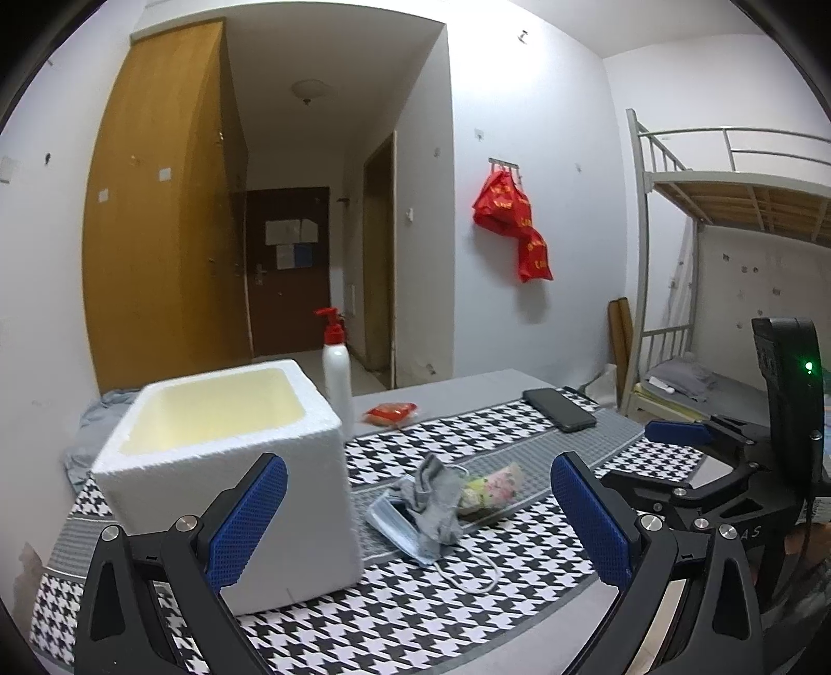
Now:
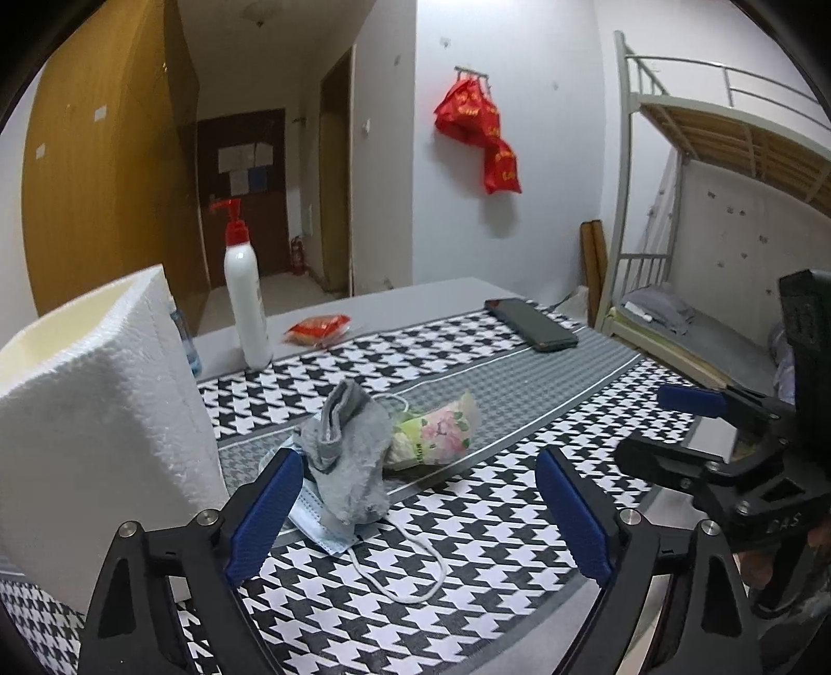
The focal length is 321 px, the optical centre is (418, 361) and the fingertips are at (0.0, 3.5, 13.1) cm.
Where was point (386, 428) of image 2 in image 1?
[460, 485]
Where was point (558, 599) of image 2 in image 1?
[574, 592]
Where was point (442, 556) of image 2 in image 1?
[496, 566]
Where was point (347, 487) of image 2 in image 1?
[436, 521]
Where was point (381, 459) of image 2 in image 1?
[457, 504]
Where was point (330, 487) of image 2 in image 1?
[424, 521]
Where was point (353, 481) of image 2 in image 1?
[440, 517]
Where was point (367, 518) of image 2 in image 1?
[449, 540]
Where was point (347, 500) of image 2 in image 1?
[437, 528]
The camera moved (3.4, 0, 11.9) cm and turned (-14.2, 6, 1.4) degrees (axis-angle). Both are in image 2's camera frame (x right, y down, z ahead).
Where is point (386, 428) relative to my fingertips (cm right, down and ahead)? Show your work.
Same point in image 1: (460, 485)
Lens distortion: too large to triangulate
Depth ≈ 22.6 cm
Right of the camera = (x − centre x) × depth / focal length = (386 − 418) × 22.6 / 321 = -2.3 cm
Down from the camera = (y − centre y) × depth / focal length = (428 − 361) × 22.6 / 321 = 4.7 cm
From the fingertips = (right, down, depth) − fingertips = (-2.3, 4.7, 22.6) − (0.0, 3.5, 13.1) = (-2.3, 1.2, 9.5) cm
Between the fingers? no
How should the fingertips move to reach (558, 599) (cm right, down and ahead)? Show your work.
Same point in image 1: (574, 592)
Lens distortion: too large to triangulate
Depth ≈ 13.8 cm
Right of the camera ≈ 8.4 cm
Down from the camera ≈ 14.2 cm
From the fingertips = (right, down, depth) − fingertips = (8.4, 14.2, 13.8) − (0.0, 3.5, 13.1) = (8.4, 10.7, 0.7) cm
Between the fingers? no
